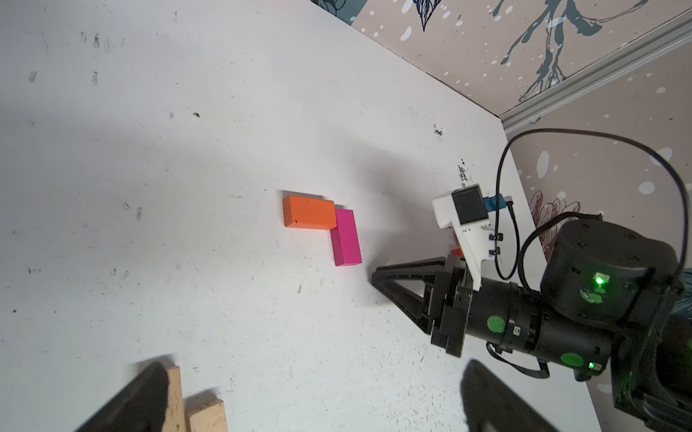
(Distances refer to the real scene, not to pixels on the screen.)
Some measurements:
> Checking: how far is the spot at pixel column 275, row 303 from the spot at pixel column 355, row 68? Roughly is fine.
375 millimetres.
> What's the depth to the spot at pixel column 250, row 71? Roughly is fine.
340 millimetres.
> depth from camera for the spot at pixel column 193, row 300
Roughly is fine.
234 millimetres.
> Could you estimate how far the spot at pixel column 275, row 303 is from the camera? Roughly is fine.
279 millimetres.
